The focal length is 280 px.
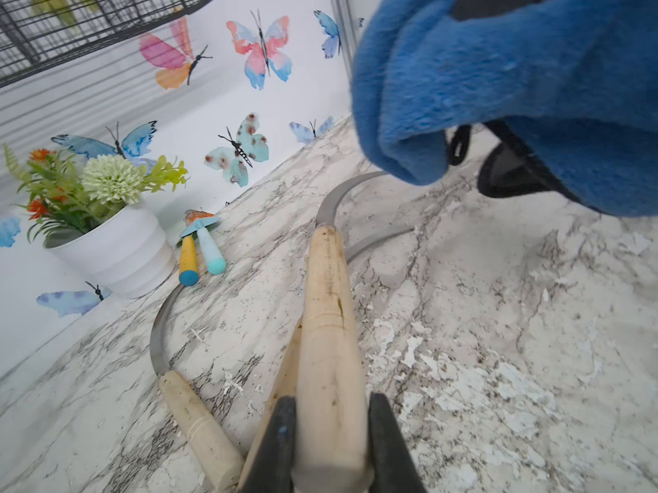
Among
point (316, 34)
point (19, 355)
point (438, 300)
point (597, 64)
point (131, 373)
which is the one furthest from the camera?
point (316, 34)

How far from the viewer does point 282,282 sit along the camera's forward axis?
1.088ft

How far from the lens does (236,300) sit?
0.333 m

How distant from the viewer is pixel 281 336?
277 millimetres

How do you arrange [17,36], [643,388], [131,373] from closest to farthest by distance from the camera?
1. [643,388]
2. [131,373]
3. [17,36]

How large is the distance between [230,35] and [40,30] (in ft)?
0.890

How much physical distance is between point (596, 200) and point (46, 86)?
0.588 metres

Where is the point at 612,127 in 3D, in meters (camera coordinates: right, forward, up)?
(0.117, 0.118, 0.046)

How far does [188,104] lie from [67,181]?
0.815ft

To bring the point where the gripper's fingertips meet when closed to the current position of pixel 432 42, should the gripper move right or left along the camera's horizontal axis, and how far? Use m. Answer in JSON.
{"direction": "right", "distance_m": 0.045}

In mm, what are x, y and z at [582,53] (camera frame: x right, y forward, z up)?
(87, 99, 62)

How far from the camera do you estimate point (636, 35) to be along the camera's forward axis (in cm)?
9.3

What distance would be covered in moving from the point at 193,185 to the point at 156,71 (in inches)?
7.03

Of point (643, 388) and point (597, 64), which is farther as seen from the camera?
point (643, 388)

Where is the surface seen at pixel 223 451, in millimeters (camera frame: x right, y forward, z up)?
(-76, 194, -137)

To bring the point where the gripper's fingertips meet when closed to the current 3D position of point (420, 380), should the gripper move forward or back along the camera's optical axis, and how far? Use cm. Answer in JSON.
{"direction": "forward", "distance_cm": 11.5}

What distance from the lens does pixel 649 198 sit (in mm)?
122

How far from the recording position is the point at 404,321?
9.78 inches

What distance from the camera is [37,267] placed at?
39.8cm

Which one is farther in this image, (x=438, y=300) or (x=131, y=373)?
(x=131, y=373)

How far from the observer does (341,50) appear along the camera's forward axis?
68.2 centimetres

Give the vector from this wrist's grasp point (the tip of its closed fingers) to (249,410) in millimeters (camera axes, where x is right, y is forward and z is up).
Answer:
(-66, 138, -79)

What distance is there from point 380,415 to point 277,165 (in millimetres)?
606

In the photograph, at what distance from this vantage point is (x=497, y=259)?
0.870ft

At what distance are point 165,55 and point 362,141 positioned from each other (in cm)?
47.5

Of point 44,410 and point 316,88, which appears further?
point 316,88

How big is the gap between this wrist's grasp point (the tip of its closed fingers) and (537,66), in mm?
140
